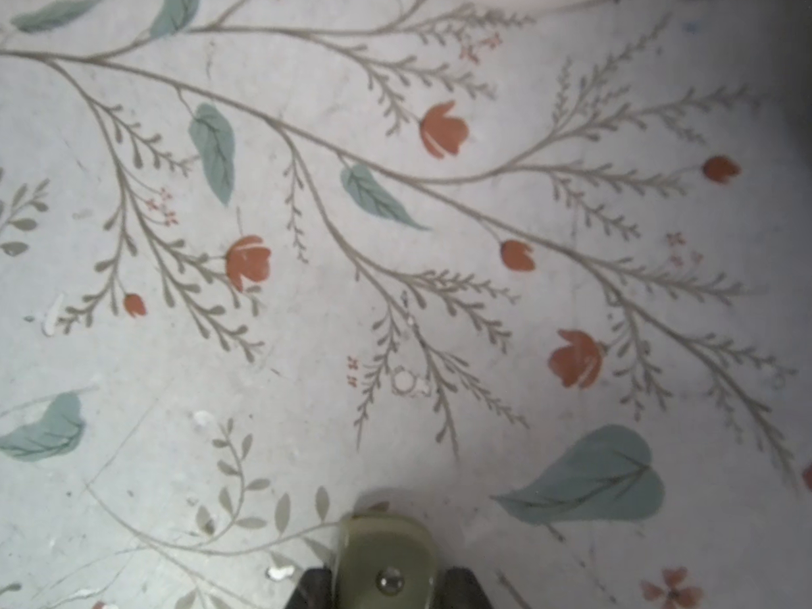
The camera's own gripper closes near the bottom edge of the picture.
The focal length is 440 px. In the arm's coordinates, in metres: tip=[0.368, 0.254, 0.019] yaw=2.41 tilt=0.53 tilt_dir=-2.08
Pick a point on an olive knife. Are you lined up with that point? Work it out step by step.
Olive knife: pixel (386, 554)
Where the gripper would land: (388, 598)
Error right in the image ≈ 0.001 m
Error up in the image ≈ 0.010 m
Image right, in the arm's axes = (cos(yaw), sin(yaw)) = (cos(2.41), sin(2.41)) = (-0.744, 0.668)
Image up, in the arm's axes = (-sin(yaw), cos(yaw)) = (-0.668, -0.744)
Move = error right × image right + error up × image up = 0.001 × (-0.744, 0.668) + 0.010 × (-0.668, -0.744) = (-0.007, -0.007) m
New position = tip + move = (0.368, 0.254) + (-0.007, -0.007) = (0.361, 0.247) m
Distance to move = √((-0.007)² + (-0.007)²) = 0.010 m
Lined up (within 0.02 m)? 0.010 < 0.02, so yes
